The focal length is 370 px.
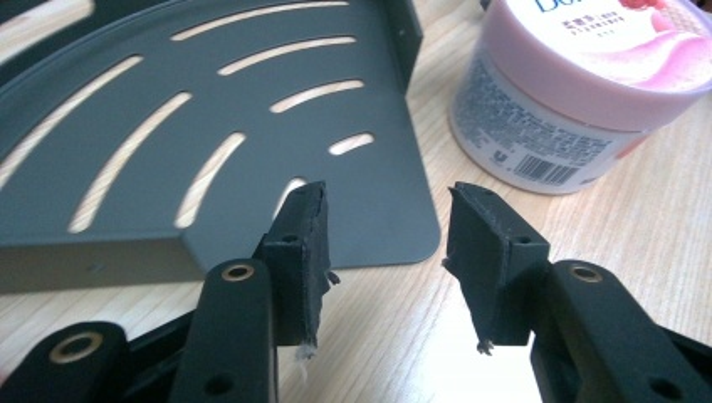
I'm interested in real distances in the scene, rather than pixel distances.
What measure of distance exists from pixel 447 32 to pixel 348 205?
0.518 ft

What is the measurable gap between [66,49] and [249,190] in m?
0.133

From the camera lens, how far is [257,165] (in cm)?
17.6

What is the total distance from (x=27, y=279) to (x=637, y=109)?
0.229 m

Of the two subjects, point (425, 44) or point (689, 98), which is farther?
point (425, 44)

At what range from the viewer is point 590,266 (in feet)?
0.237

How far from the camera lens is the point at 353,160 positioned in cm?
18.4

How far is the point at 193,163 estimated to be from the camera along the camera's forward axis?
17.2 cm

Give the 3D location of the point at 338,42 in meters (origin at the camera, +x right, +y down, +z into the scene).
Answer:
(-0.011, -0.100, 0.229)

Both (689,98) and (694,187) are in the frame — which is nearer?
(689,98)

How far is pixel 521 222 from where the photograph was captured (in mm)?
82

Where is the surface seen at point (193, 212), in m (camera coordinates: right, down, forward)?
(-0.071, 0.005, 0.159)

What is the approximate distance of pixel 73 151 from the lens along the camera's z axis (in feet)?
0.548

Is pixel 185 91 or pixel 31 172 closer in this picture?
pixel 31 172

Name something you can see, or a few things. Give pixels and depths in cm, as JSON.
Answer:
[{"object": "tub", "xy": [580, 93], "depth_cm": 13.7}]

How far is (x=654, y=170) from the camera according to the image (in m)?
0.208

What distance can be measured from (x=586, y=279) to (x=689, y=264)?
0.163m

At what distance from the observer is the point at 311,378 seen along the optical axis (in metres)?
0.132
